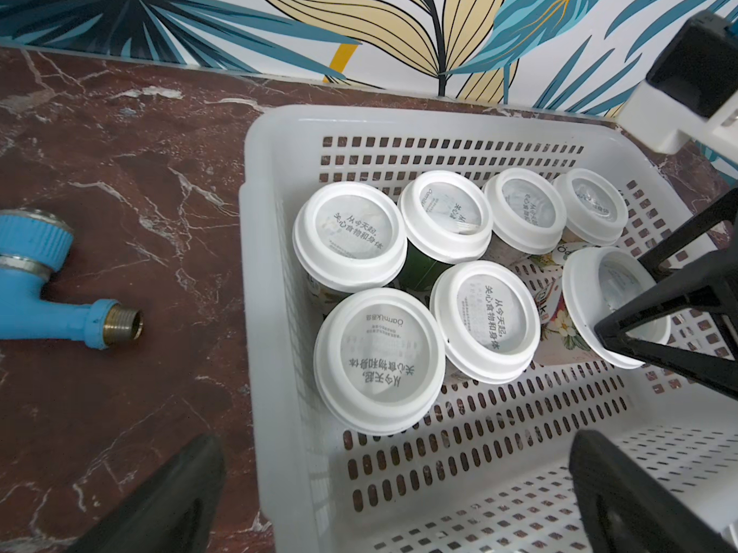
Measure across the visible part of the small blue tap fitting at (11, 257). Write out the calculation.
True size ≈ 7.1 cm
Edge pixels: (9, 209), (15, 339)
Apparent size = √((15 - 9)² + (339 - 209)²) = 130 px
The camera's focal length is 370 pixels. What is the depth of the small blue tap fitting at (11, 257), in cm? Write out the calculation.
Distance from the camera = focal length · true size / apparent size = 370 · 7.1 / 130 = 20.2 cm
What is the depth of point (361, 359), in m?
0.20
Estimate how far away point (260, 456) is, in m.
0.14
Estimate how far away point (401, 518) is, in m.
0.22
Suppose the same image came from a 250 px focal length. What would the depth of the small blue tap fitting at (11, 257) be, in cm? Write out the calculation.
Distance from the camera = focal length · true size / apparent size = 250 · 7.1 / 130 = 13.7 cm
